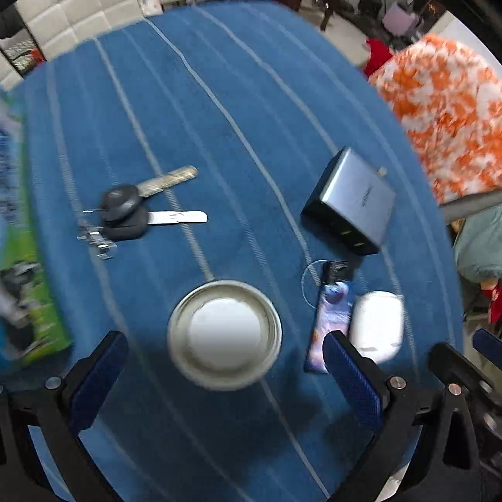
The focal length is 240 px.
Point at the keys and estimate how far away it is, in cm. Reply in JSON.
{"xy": [128, 210], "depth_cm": 15.0}
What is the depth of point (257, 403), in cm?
16.5
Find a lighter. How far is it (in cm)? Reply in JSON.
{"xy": [331, 309], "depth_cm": 16.2}
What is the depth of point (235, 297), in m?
0.155
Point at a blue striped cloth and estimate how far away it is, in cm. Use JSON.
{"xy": [223, 116], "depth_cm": 17.6}
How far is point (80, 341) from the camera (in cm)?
15.9
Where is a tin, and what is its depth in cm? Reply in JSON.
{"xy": [225, 334], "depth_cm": 15.3}
